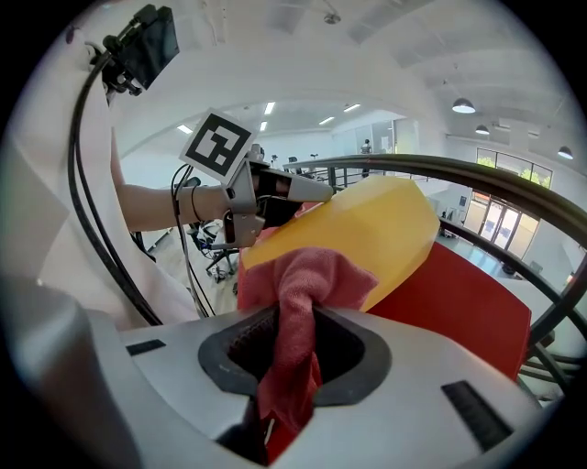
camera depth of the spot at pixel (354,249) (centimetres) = 12.6
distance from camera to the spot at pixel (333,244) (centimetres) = 13.5
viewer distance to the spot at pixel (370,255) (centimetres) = 11.8
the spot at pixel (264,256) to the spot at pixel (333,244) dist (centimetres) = 7.4
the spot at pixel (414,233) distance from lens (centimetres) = 12.6
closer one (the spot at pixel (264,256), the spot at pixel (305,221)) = spot at pixel (264,256)
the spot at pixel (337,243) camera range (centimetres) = 13.5
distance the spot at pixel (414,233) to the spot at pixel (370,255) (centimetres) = 6.6
